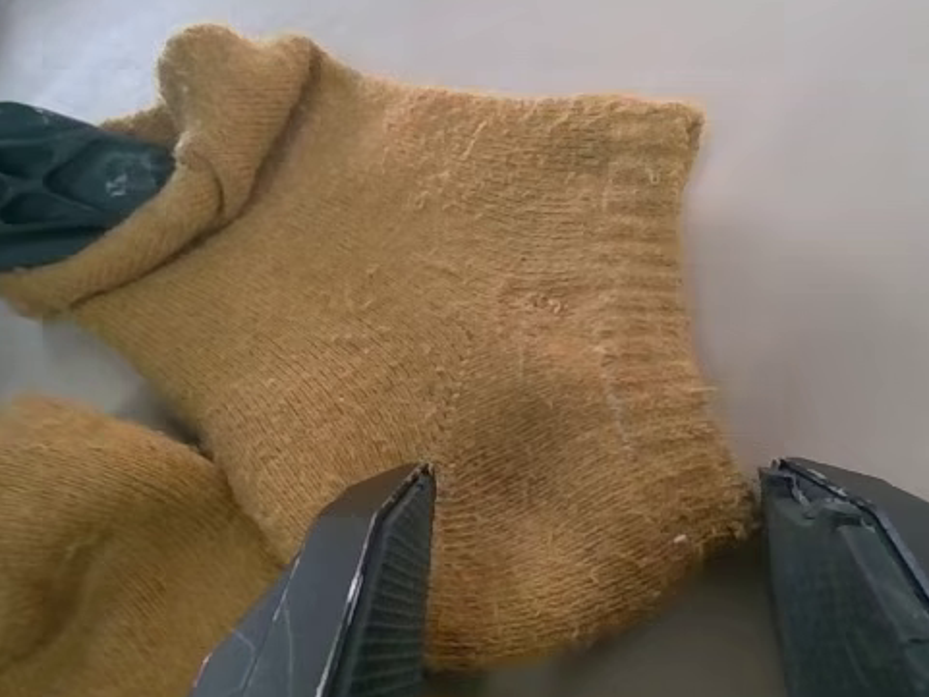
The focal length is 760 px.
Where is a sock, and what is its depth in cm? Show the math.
Pixel: (375, 275)
Edges: (266, 535), (597, 97)
Span in the image = sqrt((597 - 266)^2 + (535 - 97)^2) = 549 px
Real span: about 8.7 cm
Distance from the camera = focal length * real span / span in the image = 760 * 8.7 / 549 = 12.0 cm
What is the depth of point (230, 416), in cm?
12.0
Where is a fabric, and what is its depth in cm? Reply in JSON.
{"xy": [93, 558], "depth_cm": 10.9}
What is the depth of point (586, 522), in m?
0.100
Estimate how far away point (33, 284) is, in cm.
14.3
